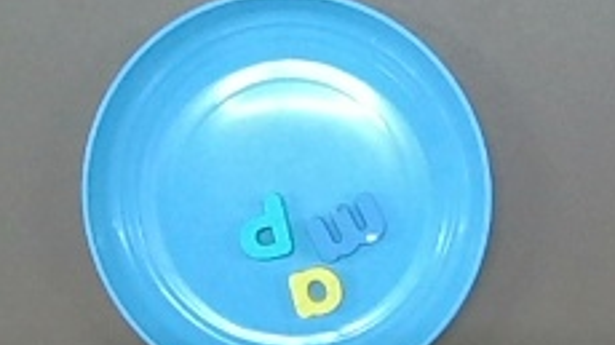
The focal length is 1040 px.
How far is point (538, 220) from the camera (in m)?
0.525
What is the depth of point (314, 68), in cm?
50.5
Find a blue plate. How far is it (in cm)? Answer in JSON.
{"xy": [287, 183], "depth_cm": 51.6}
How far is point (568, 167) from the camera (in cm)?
52.0
